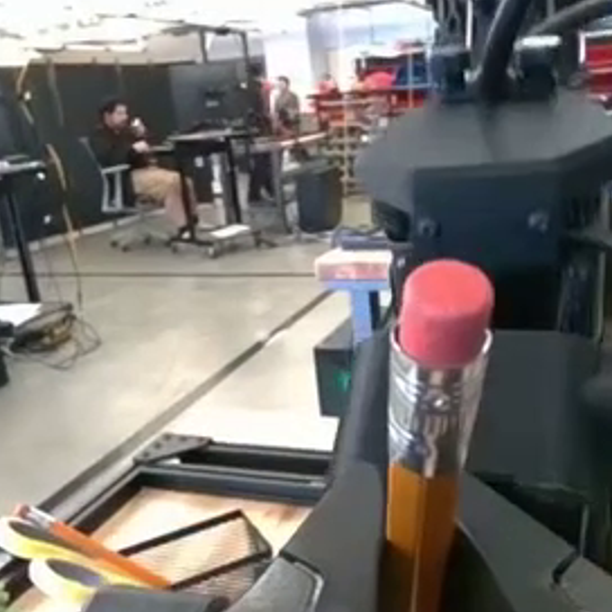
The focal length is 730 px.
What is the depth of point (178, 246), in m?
5.71
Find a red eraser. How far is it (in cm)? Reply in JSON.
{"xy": [444, 313], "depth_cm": 6.7}
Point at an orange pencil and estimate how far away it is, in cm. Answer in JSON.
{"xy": [417, 451], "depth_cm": 7.6}
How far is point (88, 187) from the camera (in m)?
4.96
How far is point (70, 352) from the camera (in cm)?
386.7
